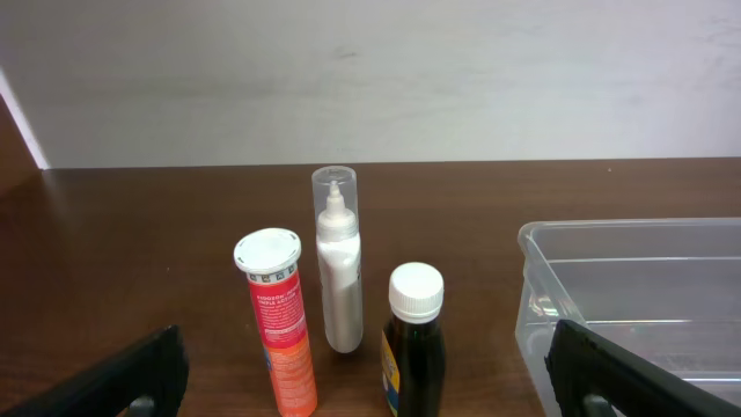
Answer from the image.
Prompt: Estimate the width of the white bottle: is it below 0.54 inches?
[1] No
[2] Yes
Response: [1] No

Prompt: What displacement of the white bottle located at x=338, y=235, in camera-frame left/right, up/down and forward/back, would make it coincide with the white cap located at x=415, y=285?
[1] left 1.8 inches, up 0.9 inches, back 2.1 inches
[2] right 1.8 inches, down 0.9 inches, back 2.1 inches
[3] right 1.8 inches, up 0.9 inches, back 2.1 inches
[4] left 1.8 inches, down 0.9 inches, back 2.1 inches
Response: [2] right 1.8 inches, down 0.9 inches, back 2.1 inches

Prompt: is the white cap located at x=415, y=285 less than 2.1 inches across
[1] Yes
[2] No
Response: [1] Yes

